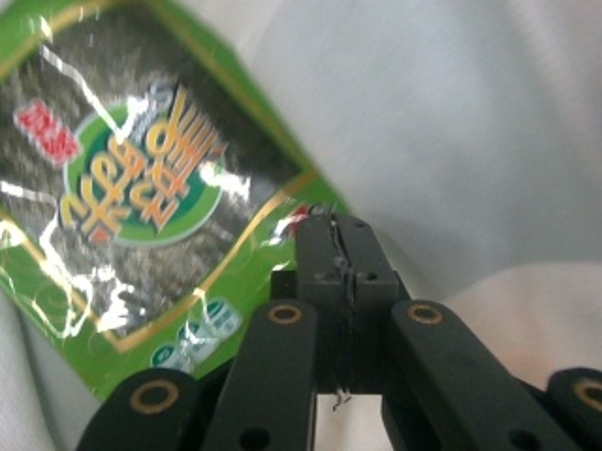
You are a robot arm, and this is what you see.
What's the distance from my viewpoint to the spot at pixel (143, 109)?
a: 13.7 centimetres
b: 73.7 centimetres
c: 24.0 centimetres
d: 42.0 centimetres
a
What's the distance from my viewpoint to the green seaweed snack packet at (132, 177)?
a: 7.9 centimetres
b: 36.3 centimetres
c: 13.1 centimetres
d: 21.8 centimetres
c
What's the distance from my viewpoint to the spot at pixel (183, 290)?
a: 21.0 centimetres
b: 35.0 centimetres
c: 7.5 centimetres
d: 12.6 centimetres
d
What's the distance from my viewpoint to the spot at pixel (354, 327)?
a: 68.0 centimetres
b: 16.3 centimetres
c: 7.9 centimetres
d: 33.3 centimetres
c
What's the distance from my viewpoint to the spot at pixel (40, 55)?
a: 26.6 centimetres
b: 13.0 centimetres
b
What's the distance from my viewpoint to the spot at pixel (433, 279)?
a: 20.8 centimetres
b: 12.4 centimetres
b
Along the viewing direction, how far away is the spot at pixel (271, 213)?
a: 19.7 centimetres
b: 9.6 centimetres
c: 6.7 centimetres
d: 13.8 centimetres
d
What's the camera's distance to the spot at pixel (46, 40)?
a: 13.1 centimetres
b: 18.7 centimetres
a
